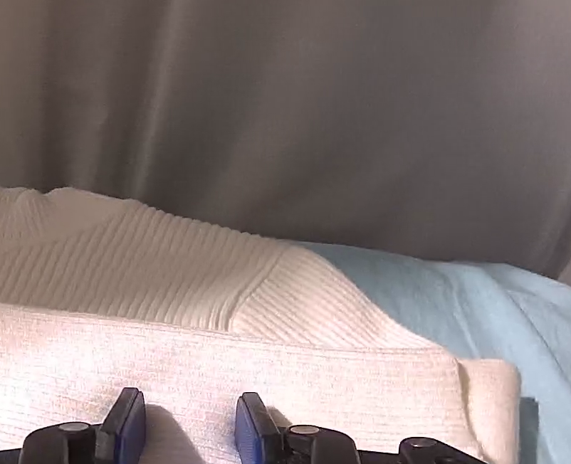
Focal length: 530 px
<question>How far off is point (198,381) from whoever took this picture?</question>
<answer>Approx. 16.0 cm</answer>
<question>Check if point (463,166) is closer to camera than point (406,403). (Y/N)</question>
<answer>N</answer>
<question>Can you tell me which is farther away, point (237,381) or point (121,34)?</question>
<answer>Point (121,34)</answer>
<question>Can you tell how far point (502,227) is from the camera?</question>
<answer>Approx. 37.7 cm</answer>
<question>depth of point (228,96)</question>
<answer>Approx. 34.6 cm</answer>
